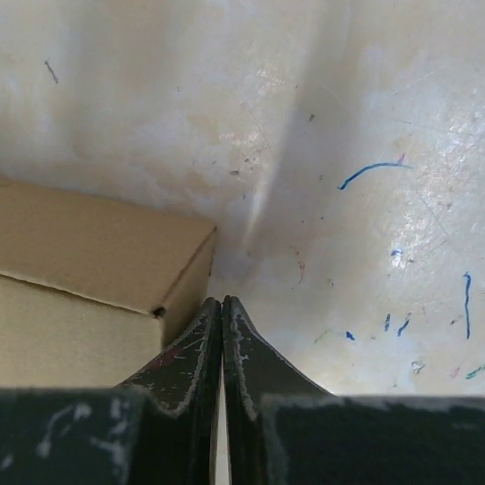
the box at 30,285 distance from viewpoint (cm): 11
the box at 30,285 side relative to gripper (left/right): left
